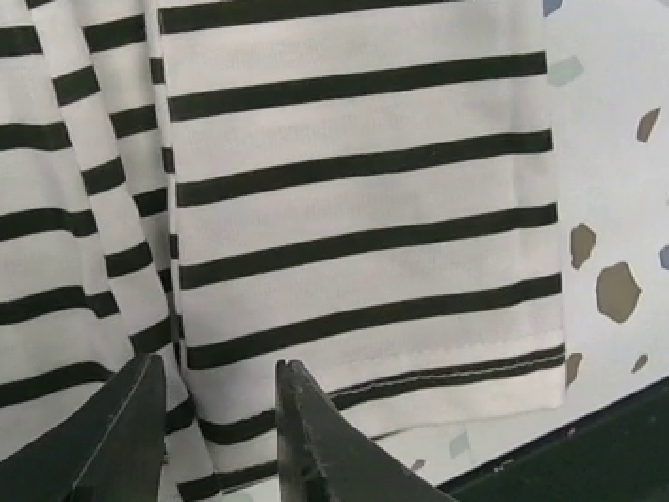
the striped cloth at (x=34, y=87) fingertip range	7.1 cm.
